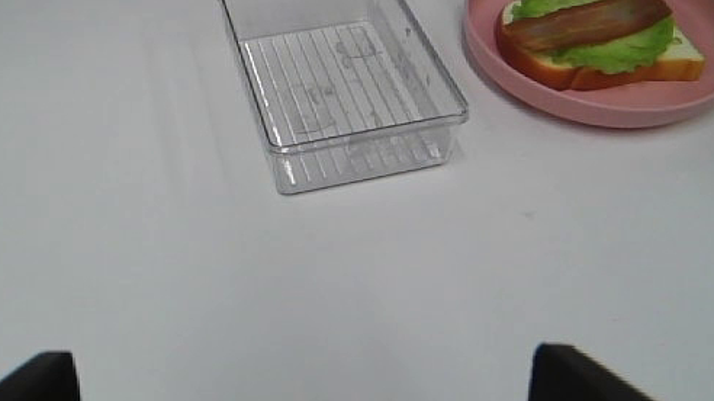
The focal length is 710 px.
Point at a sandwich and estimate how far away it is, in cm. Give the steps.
Pixel: (584, 34)
Edge pixels: (497, 40), (675, 24)
Apparent size = √((675 - 497)² + (40 - 24)²) = 179 px
Actual size ≈ 13.1 cm
Distance from the camera = focal length × actual size / apparent size = 710 × 13.1 / 179 = 52.0 cm
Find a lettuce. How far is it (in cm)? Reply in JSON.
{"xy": [626, 53], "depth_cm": 52.9}
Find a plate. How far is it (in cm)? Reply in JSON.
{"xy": [708, 19], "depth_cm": 56.9}
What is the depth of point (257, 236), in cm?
45.3
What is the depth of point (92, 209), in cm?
46.6
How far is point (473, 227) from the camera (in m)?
0.458
